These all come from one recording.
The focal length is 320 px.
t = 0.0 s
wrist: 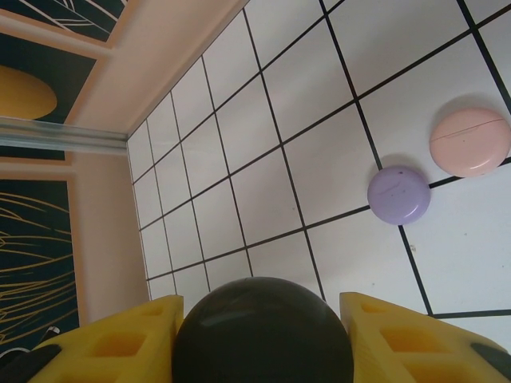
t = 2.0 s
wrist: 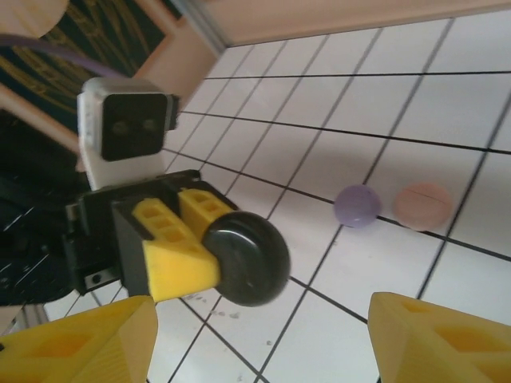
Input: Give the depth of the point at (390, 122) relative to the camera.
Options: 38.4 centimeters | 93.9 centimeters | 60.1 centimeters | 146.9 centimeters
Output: 38.4 centimeters
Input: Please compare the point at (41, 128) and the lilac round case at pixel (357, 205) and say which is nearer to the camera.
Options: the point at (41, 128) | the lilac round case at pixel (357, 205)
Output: the lilac round case at pixel (357, 205)
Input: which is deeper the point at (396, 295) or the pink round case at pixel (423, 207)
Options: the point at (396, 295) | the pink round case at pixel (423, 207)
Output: the pink round case at pixel (423, 207)
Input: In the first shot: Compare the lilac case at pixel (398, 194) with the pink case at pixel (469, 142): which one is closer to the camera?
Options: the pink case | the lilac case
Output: the pink case
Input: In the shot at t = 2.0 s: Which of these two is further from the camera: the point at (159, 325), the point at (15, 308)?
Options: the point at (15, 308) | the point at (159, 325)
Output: the point at (15, 308)
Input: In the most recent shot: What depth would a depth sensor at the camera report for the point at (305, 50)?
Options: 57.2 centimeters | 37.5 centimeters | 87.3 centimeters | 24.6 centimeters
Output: 57.2 centimeters
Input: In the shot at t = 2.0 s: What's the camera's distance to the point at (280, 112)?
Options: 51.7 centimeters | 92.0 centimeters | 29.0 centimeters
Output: 51.7 centimeters
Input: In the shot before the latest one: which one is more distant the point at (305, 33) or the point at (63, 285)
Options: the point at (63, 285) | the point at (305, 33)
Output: the point at (63, 285)
